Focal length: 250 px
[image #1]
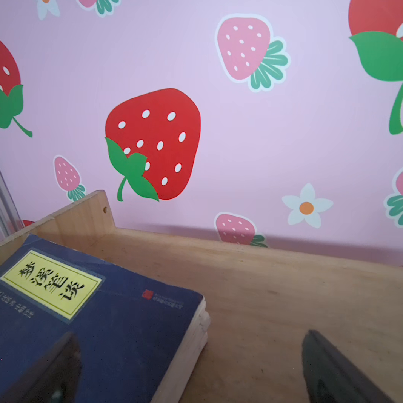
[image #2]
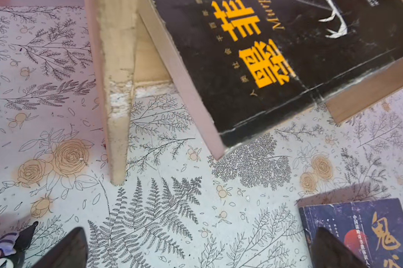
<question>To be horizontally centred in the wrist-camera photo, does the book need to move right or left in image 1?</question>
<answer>Right.</answer>
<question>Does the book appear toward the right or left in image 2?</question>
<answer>Right.</answer>
